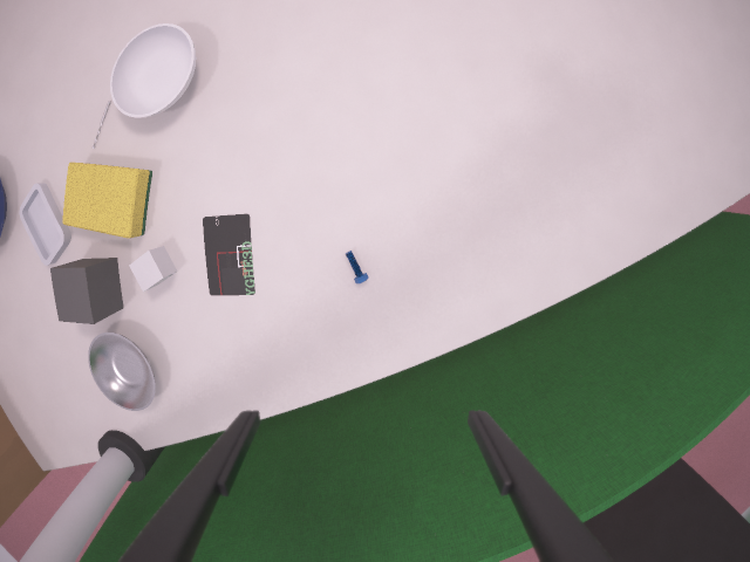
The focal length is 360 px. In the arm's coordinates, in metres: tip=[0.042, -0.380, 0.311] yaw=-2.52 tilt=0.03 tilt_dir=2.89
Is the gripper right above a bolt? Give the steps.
Bolt: pixel (356, 268)
Going straight down, the gripper lands at: (358, 271)
Offset right in the picture ~ -0.001 m
Offset up in the picture ~ 0.003 m
Picture right, in the arm's axes = (cos(yaw), sin(yaw)) = (cos(-2.52), sin(-2.52)) = (-0.813, -0.582)
Picture up, in the arm's axes = (-sin(yaw), cos(yaw)) = (0.582, -0.813)
Move = offset right * picture right + offset up * picture up = -0.001 * (-0.813, -0.582) + 0.003 * (0.582, -0.813) = (0.003, -0.002) m
Goal = tip + move = (0.042, -0.380) + (0.003, -0.002) = (0.045, -0.382) m
Length of the move = sqrt(0.003**2 + (-0.002)**2) = 0.004 m
Lined up (within 0.02 m)? 0.004 < 0.02, so yes
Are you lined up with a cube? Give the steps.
Cube: pixel (87, 289)
Going straight down, the gripper lands at: (358, 271)
Offset right in the picture ~ -0.290 m
Offset up in the picture ~ -0.008 m
Picture right, in the arm's axes = (cos(yaw), sin(yaw)) = (cos(-2.52), sin(-2.52)) = (-0.813, -0.582)
Picture up, in the arm's axes = (-sin(yaw), cos(yaw)) = (0.582, -0.813)
Move = offset right * picture right + offset up * picture up = -0.290 * (-0.813, -0.582) + (-0.008) * (0.582, -0.813) = (0.231, 0.175) m
Goal = tip + move = (0.042, -0.380) + (0.231, 0.175) = (0.273, -0.205) m
Length of the move = sqrt(0.231**2 + 0.175**2) = 0.290 m
Lined up (within 0.02 m)? 0.290 >= 0.02, so no
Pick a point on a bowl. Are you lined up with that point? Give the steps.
Bowl: pixel (152, 70)
Going straight down, the gripper lands at: (358, 271)
Offset right in the picture ~ -0.237 m
Offset up in the picture ~ 0.231 m
Picture right, in the arm's axes = (cos(yaw), sin(yaw)) = (cos(-2.52), sin(-2.52)) = (-0.813, -0.582)
Picture up, in the arm's axes = (-sin(yaw), cos(yaw)) = (0.582, -0.813)
Move = offset right * picture right + offset up * picture up = -0.237 * (-0.813, -0.582) + 0.231 * (0.582, -0.813) = (0.327, -0.050) m
Goal = tip + move = (0.042, -0.380) + (0.327, -0.050) = (0.369, -0.430) m
Length of the move = sqrt(0.327**2 + (-0.050)**2) = 0.331 m
Lined up (within 0.02 m)? 0.331 >= 0.02, so no
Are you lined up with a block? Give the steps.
Block: pixel (152, 268)
Going straight down, the gripper lands at: (358, 271)
Offset right in the picture ~ -0.214 m
Offset up in the picture ~ 0.008 m
Picture right, in the arm's axes = (cos(yaw), sin(yaw)) = (cos(-2.52), sin(-2.52)) = (-0.813, -0.582)
Picture up, in the arm's axes = (-sin(yaw), cos(yaw)) = (0.582, -0.813)
Move = offset right * picture right + offset up * picture up = -0.214 * (-0.813, -0.582) + 0.008 * (0.582, -0.813) = (0.179, 0.118) m
Goal = tip + move = (0.042, -0.380) + (0.179, 0.118) = (0.221, -0.262) m
Length of the move = sqrt(0.179**2 + 0.118**2) = 0.214 m
Lined up (within 0.02 m)? 0.214 >= 0.02, so no
